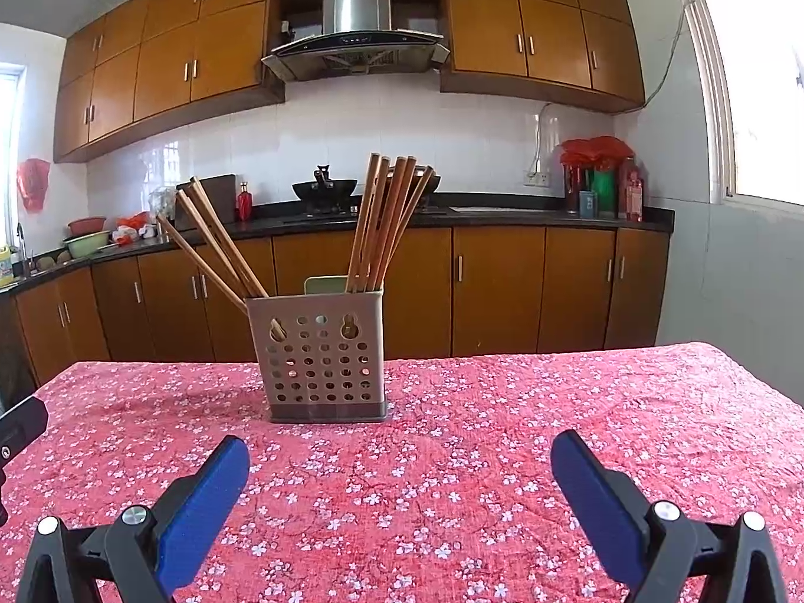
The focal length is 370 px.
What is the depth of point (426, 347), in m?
1.644
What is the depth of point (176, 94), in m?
1.332
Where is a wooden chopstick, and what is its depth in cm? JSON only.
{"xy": [354, 268], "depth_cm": 31.3}
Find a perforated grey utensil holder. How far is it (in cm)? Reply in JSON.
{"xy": [324, 372], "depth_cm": 36.1}
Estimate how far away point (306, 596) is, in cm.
18.4
